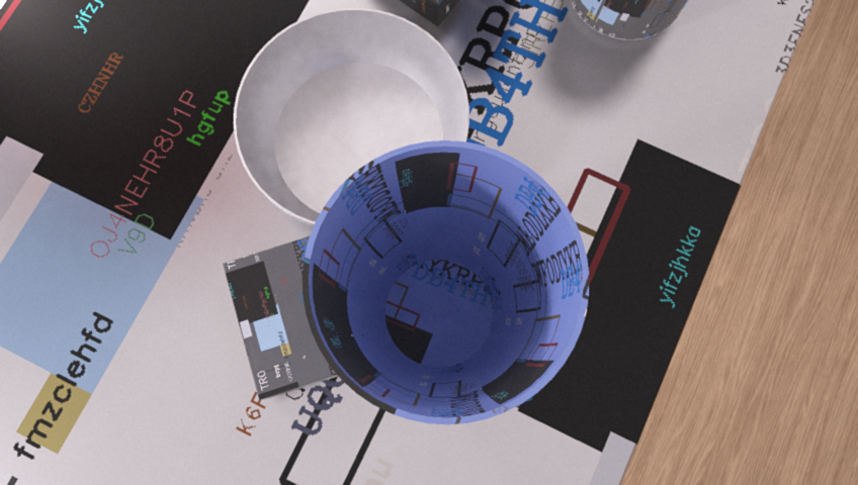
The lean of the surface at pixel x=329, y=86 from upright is 90 degrees.
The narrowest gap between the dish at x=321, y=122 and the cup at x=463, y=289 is 0.010 m.
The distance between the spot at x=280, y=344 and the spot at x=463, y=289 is 0.103 m.
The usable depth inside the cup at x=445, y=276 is 0.137 m.
